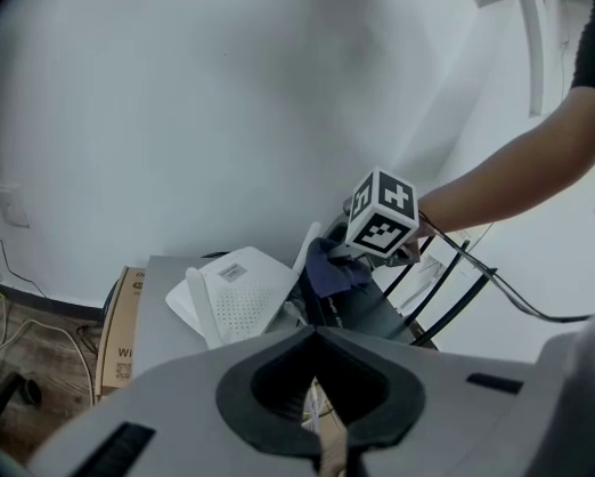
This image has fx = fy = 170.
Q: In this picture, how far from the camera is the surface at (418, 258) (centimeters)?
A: 24.9 cm
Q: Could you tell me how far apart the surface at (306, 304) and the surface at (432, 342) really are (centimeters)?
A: 99.6 cm
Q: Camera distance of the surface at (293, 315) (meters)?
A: 0.246 m
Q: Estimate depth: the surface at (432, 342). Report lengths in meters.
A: 0.714 m
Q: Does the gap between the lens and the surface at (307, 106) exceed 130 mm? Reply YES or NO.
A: YES
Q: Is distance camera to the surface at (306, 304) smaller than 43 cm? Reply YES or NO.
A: YES
